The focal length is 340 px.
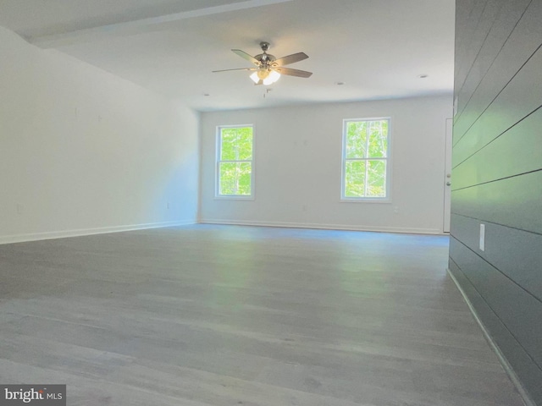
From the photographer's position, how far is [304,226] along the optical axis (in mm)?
7590

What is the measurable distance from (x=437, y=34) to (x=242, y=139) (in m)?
4.89

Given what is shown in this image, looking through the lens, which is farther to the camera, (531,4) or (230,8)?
(230,8)

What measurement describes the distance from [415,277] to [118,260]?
258 centimetres

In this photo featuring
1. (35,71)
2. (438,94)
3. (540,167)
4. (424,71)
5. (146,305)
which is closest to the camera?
(540,167)

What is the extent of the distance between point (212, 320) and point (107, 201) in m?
4.82

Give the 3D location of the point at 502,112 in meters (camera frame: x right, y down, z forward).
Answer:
(0.92, -0.36, 1.35)

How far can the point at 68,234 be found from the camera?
16.4 feet

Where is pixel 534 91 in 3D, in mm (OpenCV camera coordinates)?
(770, -325, 991)

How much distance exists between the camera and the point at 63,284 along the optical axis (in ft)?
7.30

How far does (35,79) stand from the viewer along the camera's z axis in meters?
4.49

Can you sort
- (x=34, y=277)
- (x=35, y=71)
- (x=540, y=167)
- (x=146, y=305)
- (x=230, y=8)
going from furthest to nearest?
(x=35, y=71) → (x=230, y=8) → (x=34, y=277) → (x=146, y=305) → (x=540, y=167)

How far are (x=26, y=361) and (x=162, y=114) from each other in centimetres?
641

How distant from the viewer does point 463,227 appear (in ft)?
7.49

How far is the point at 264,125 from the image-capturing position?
787 centimetres

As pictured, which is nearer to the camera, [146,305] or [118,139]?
[146,305]

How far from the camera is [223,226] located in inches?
298

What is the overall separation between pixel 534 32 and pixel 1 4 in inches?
187

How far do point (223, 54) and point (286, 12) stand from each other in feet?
4.56

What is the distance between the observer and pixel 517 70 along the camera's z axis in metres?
1.17

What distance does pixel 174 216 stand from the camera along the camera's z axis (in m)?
7.49

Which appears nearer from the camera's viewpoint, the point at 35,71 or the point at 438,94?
the point at 35,71

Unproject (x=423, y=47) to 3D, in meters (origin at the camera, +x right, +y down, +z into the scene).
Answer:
(2.00, -2.04, 4.45)
